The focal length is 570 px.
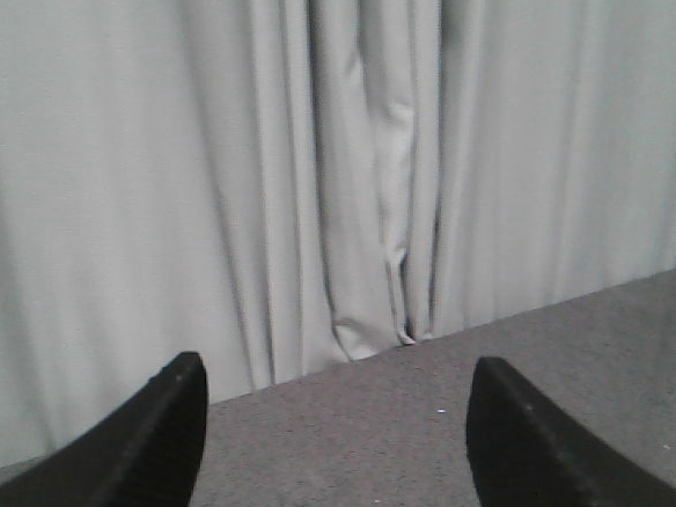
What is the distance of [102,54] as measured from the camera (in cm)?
46.7

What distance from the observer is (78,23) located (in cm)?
46.0

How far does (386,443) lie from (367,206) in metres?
0.236

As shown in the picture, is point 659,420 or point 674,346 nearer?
point 659,420

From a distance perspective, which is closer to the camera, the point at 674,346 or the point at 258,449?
the point at 258,449

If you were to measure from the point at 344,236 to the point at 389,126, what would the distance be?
12.6cm

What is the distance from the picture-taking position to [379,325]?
0.683 m

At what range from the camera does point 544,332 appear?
2.414 ft

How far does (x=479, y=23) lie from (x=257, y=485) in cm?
50.1

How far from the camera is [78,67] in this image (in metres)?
0.474

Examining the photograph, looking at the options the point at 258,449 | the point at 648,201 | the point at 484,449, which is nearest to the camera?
the point at 484,449

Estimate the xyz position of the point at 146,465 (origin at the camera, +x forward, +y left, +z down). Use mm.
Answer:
(84, 27, 30)

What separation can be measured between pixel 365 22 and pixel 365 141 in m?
0.116

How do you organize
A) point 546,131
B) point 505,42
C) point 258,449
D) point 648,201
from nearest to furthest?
point 258,449 < point 505,42 < point 546,131 < point 648,201

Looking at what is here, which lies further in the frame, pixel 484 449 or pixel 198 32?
pixel 198 32

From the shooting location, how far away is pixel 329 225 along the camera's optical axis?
0.615 meters

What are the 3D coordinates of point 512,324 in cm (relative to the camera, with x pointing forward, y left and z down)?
(75.6, -22.9, 9.3)

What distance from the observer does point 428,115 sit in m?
0.595

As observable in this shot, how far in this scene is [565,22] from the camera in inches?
26.60

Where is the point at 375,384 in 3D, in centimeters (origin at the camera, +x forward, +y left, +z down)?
(64.5, -4.2, 14.7)

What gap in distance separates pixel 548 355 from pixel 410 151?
0.301m

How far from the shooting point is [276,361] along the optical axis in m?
0.644

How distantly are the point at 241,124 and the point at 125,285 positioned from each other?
18.9cm
